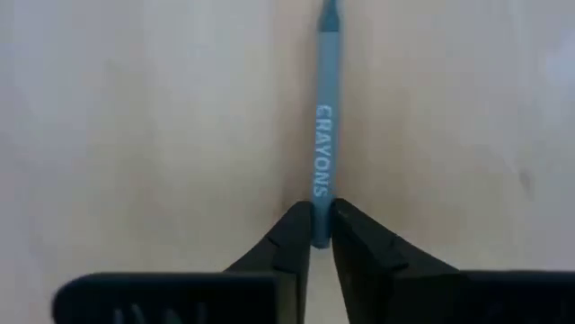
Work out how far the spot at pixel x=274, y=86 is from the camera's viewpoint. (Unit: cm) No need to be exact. 10cm
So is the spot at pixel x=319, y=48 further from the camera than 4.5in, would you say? nope
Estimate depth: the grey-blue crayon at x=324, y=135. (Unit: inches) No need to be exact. 4in
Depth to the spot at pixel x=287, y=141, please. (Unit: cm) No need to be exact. 10cm
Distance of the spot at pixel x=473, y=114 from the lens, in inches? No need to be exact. 4in
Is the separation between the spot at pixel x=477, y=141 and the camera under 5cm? nope
